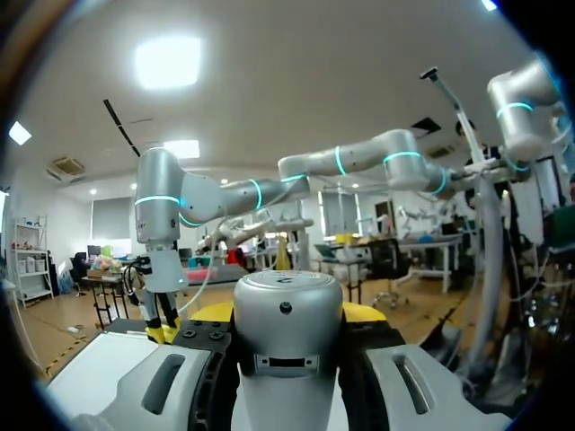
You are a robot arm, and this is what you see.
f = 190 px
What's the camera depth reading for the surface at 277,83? Looks like 1.69 m.
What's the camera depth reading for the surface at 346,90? Looks like 1.81 m.
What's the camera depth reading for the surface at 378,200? Looks like 5.29 m.
